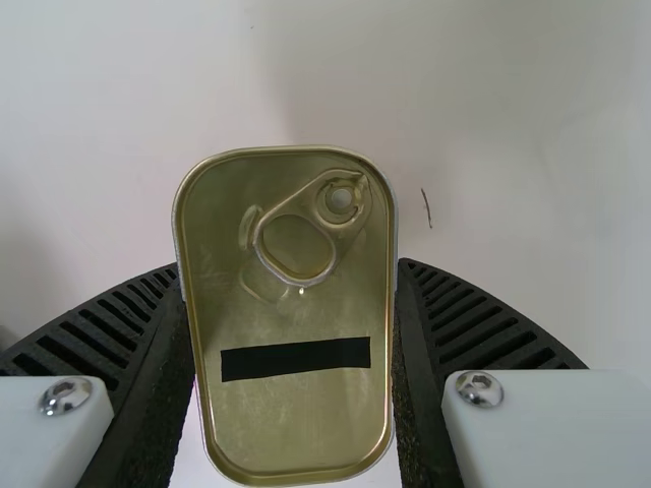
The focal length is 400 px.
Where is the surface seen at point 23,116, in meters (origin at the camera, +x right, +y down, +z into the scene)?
(-0.149, -0.063, 0.195)

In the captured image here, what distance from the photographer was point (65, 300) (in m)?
0.221

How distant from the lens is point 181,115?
0.199 metres

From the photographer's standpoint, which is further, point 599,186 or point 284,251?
point 599,186

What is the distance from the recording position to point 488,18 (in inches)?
7.72

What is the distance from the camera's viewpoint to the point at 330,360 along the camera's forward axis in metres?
0.109

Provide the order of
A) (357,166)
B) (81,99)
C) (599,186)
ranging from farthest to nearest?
(599,186) > (81,99) > (357,166)

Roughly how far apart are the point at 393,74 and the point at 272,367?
15.8 centimetres

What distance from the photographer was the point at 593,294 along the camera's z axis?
0.790 ft

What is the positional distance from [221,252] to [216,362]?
0.030 m

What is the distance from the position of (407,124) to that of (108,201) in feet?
0.530

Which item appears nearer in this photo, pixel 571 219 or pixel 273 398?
pixel 273 398

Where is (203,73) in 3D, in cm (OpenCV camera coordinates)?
(-6.0, -8.3, 19.5)

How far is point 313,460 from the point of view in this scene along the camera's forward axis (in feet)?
0.368

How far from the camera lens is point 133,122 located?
0.199 metres

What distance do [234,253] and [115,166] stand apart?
0.140 metres

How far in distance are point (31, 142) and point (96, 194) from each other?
39 millimetres

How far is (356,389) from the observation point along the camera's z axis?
0.111 m

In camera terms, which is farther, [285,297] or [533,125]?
[533,125]

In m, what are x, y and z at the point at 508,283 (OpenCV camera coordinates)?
(0.107, 0.023, 0.235)

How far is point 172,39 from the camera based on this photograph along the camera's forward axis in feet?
0.622

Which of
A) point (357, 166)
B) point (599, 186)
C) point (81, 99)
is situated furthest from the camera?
point (599, 186)
